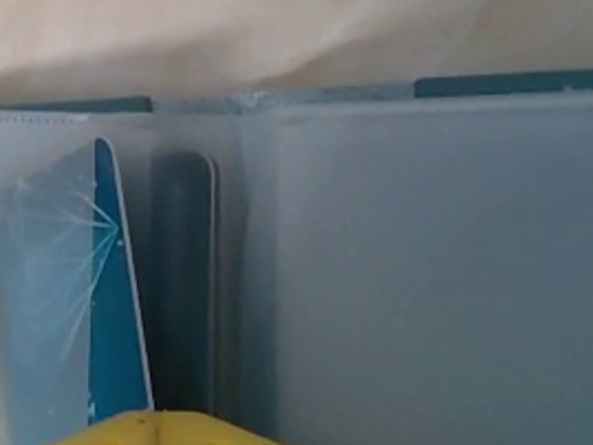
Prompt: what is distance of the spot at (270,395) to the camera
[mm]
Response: 110

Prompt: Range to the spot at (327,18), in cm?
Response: 11.1

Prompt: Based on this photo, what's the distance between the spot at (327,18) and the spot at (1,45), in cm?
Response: 6.5

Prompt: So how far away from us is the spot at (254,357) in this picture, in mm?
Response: 111

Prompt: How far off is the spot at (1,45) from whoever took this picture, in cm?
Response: 14.5

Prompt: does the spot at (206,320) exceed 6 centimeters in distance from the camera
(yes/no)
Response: yes

